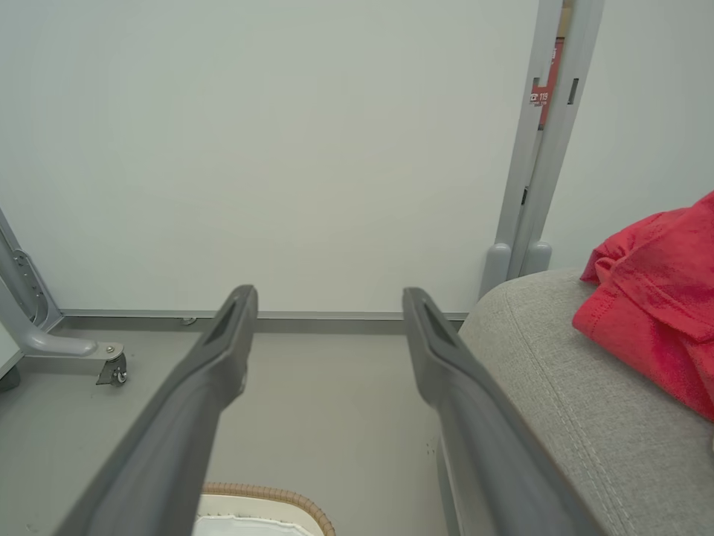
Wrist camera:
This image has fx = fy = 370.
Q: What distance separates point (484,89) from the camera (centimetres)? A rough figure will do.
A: That's 59 centimetres.
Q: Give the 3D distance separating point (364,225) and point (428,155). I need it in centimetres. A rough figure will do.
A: Best guess: 16 centimetres.
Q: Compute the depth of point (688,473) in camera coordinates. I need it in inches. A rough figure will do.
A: 9 inches or so.
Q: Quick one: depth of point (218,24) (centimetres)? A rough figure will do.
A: I'd say 54 centimetres.
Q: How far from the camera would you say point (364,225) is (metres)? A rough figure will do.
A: Point (364,225) sits about 0.70 metres away.
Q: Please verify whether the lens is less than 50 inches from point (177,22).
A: yes
